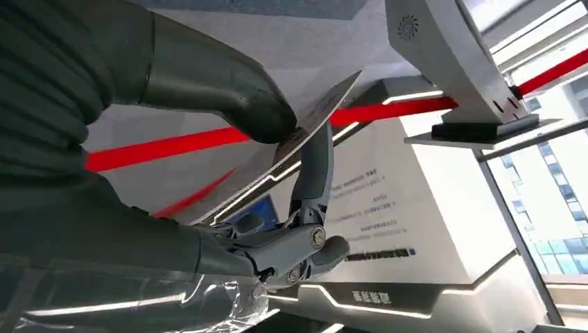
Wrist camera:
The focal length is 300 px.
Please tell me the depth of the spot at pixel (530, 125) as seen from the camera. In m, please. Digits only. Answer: 1.025
